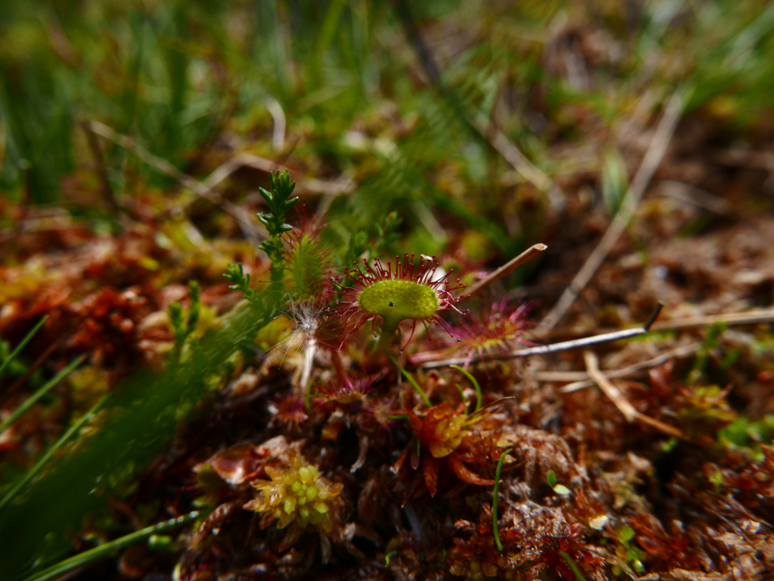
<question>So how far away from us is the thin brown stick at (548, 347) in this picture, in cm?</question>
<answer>5.7 centimetres.</answer>
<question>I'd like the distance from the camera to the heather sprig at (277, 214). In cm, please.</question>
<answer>Maybe 4.5 centimetres.</answer>
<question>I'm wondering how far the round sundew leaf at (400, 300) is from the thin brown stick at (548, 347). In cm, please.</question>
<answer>2.0 centimetres or so.</answer>
